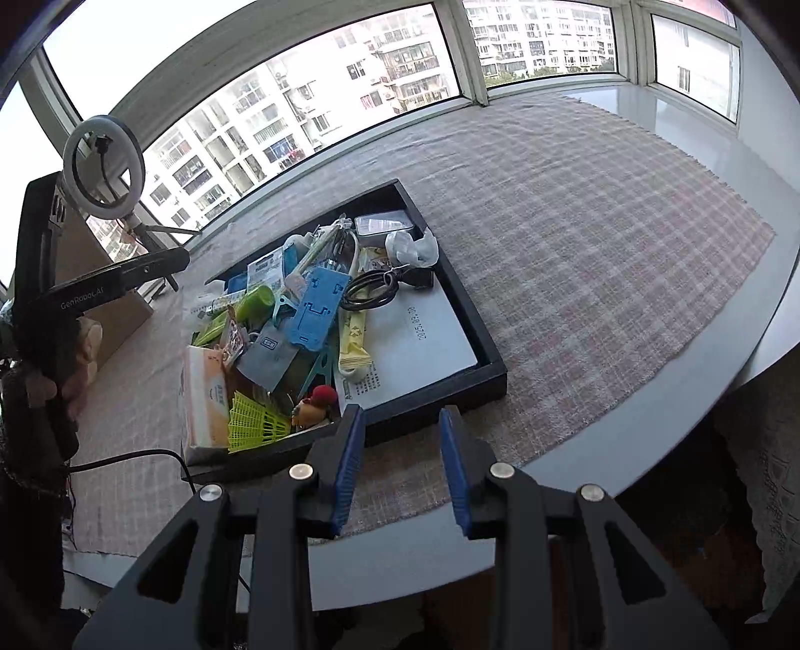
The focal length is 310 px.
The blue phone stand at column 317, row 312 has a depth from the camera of 25.8 cm.
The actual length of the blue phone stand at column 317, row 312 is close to 7.4 cm.
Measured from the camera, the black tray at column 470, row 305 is 25.0 cm away.
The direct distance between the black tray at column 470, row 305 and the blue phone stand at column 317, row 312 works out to 12.9 cm.
